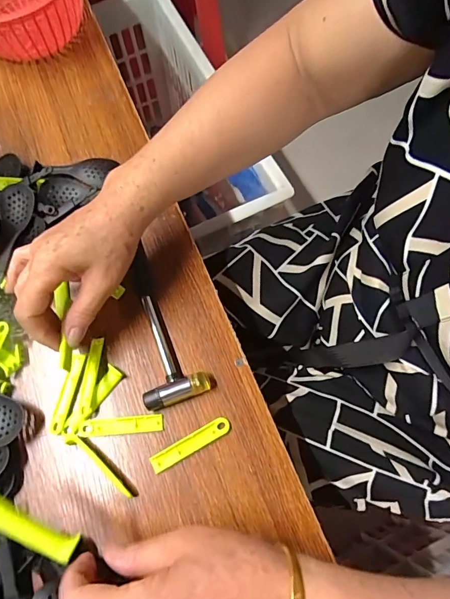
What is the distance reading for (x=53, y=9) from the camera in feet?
1.51

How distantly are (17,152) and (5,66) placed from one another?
0.15m

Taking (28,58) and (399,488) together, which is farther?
(28,58)

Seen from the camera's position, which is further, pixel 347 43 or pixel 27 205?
pixel 27 205

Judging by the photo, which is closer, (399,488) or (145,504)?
(145,504)

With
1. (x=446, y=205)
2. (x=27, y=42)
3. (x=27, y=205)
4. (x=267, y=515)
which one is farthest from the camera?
(x=27, y=42)

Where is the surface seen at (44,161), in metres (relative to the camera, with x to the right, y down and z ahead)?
(-0.216, -0.164, 0.463)

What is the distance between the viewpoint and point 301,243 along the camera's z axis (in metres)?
0.50

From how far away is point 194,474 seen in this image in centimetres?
34.4

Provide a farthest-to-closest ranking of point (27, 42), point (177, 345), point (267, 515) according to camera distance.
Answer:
point (27, 42) > point (177, 345) > point (267, 515)

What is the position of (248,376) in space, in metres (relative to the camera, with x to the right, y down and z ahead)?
(0.021, 0.073, 0.373)

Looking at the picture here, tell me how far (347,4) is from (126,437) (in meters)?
0.38

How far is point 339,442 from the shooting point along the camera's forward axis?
1.331 ft

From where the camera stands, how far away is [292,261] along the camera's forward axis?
0.49 meters

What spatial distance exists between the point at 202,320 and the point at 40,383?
169 mm

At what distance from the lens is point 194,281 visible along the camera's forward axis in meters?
0.41

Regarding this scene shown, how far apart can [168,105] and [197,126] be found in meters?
0.90

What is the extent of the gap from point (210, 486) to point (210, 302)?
169 mm

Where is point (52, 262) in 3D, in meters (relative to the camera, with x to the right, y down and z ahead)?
(-0.136, -0.028, 0.303)

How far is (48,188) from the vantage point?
0.44 meters

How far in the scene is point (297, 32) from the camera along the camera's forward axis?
33.1 centimetres

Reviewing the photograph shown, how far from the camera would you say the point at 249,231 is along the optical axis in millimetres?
719

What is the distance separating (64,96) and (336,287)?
1.360 ft
